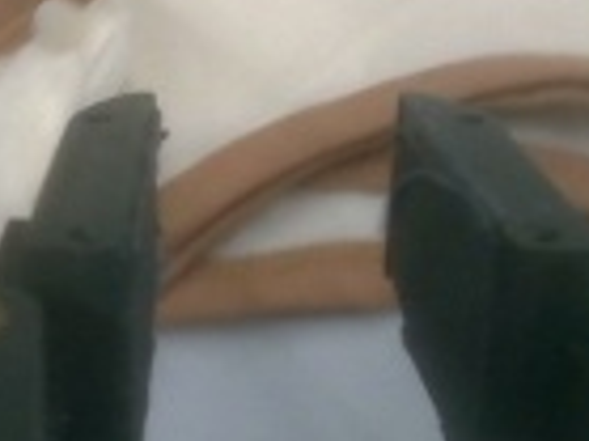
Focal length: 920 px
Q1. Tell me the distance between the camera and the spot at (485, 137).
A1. ~93 millimetres

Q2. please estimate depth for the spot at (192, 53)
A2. ~171 millimetres

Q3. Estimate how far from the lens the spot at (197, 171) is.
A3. ~150 millimetres

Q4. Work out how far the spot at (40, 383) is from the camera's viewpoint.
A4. ~62 millimetres

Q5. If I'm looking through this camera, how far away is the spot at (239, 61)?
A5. ~170 millimetres

